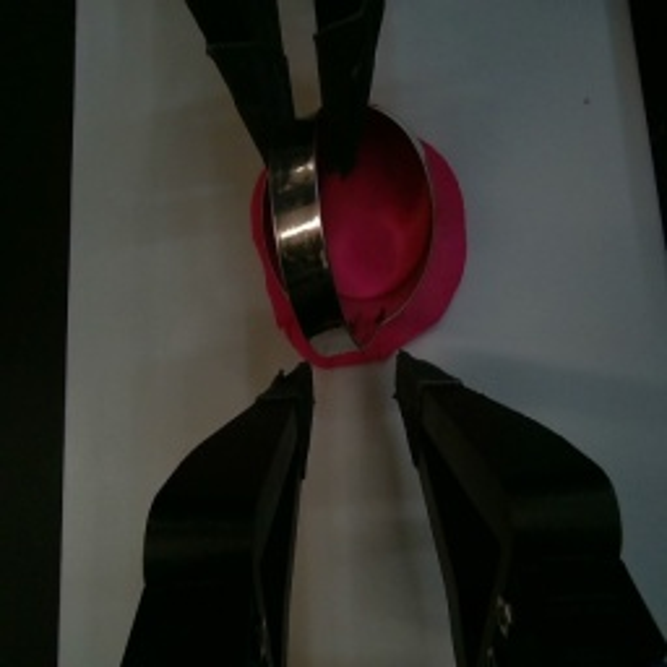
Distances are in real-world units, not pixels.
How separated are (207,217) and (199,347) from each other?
0.05 metres

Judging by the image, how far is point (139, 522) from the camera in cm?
17.6

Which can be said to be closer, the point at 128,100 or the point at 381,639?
the point at 381,639

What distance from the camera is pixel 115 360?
18.8cm

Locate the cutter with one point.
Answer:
(300, 230)

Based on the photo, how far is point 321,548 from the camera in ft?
0.54

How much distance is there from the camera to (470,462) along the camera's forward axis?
85 millimetres

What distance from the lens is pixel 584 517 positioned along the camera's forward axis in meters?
0.07

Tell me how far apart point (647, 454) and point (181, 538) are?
0.545 ft

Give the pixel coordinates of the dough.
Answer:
(405, 241)

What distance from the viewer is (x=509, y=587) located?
2.83 inches

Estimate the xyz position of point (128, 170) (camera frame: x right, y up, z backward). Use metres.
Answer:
(-0.100, 0.061, -0.201)

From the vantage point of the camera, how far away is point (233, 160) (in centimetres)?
19.3

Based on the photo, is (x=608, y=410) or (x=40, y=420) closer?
(x=608, y=410)

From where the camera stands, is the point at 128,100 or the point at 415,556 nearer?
the point at 415,556

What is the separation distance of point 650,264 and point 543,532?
13.6cm

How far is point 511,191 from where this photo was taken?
172 millimetres

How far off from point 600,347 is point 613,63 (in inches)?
3.67

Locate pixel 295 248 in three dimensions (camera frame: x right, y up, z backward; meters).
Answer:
(-0.011, 0.020, -0.125)
